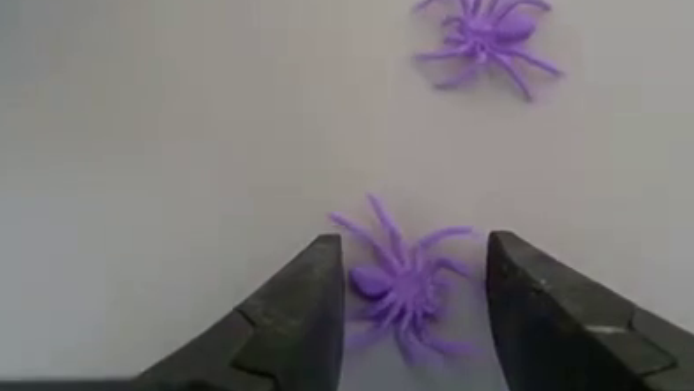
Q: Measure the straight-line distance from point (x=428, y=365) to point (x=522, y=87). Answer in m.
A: 0.062 meters
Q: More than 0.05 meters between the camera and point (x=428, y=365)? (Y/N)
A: Y
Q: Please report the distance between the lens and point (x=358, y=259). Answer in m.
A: 0.112 meters
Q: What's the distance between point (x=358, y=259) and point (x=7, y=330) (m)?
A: 0.068 meters
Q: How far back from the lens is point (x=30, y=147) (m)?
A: 0.121 meters
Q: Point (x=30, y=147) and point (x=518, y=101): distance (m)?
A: 0.104 meters
